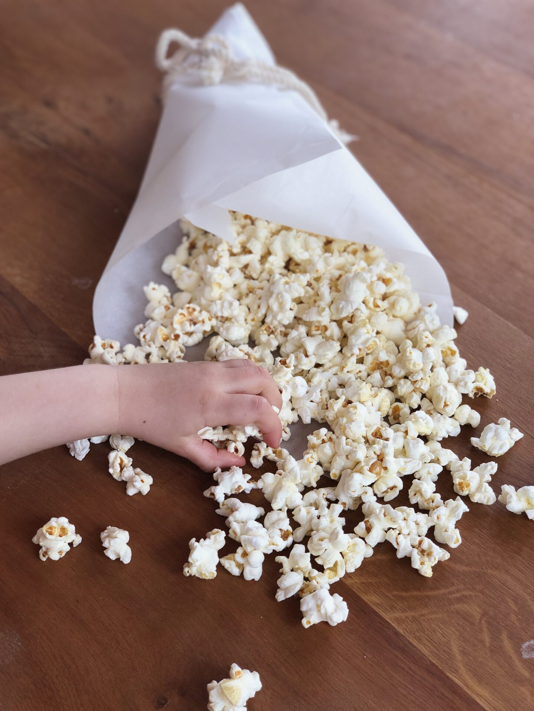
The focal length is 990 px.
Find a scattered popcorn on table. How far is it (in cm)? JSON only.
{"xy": [497, 438], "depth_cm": 57.7}
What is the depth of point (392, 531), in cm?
53.9
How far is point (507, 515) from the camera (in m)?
0.56
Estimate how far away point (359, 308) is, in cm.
61.1
